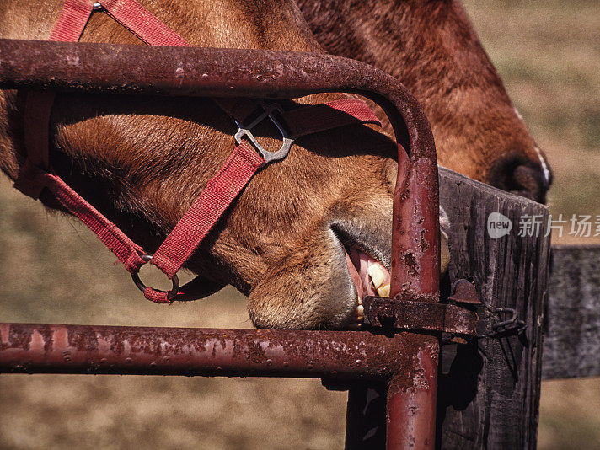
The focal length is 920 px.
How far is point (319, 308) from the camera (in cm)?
79.2
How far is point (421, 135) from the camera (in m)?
0.787
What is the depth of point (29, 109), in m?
0.778
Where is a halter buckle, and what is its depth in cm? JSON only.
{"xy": [276, 124], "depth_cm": 80.3}
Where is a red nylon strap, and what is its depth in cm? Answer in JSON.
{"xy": [207, 208], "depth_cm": 80.9}
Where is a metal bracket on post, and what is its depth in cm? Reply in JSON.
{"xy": [428, 313], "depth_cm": 77.9}
